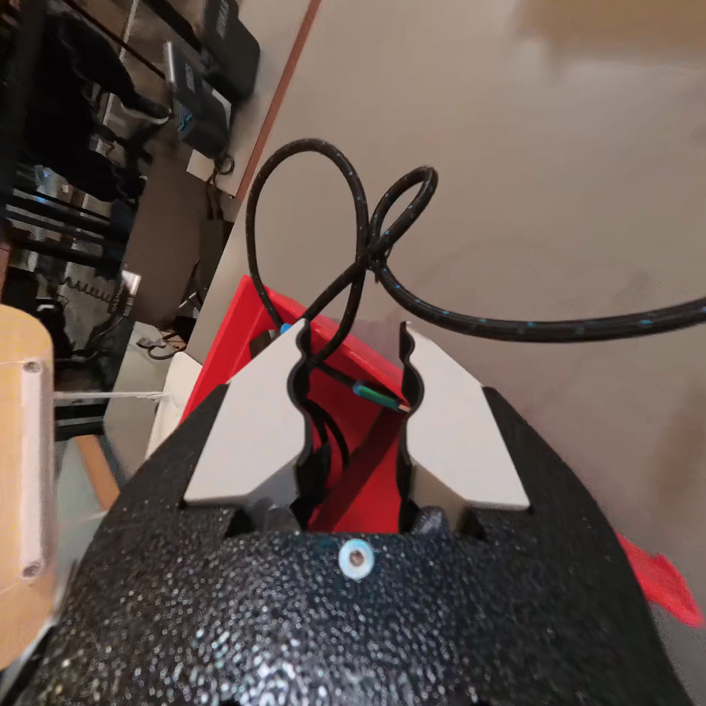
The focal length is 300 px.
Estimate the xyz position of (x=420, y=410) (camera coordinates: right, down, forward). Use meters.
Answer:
(0.019, 0.016, 0.084)

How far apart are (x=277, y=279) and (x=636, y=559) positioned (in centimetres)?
36.2

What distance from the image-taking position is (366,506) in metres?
0.27

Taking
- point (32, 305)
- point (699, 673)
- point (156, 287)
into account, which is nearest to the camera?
point (699, 673)

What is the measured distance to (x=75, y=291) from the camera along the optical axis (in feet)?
9.47

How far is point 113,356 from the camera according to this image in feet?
7.10

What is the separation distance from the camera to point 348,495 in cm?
27.0

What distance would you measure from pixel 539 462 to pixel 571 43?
1.000ft

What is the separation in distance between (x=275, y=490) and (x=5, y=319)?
435 millimetres

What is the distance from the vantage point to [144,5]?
236.9 centimetres

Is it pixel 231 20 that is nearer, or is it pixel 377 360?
pixel 377 360

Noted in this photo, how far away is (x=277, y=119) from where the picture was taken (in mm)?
373

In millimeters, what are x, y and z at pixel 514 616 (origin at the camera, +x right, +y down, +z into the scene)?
(24, 39, 44)

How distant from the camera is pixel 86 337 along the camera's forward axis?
2.50m

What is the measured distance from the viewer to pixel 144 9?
2.37 meters

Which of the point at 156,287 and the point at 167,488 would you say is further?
the point at 156,287

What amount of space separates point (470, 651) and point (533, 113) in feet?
1.01
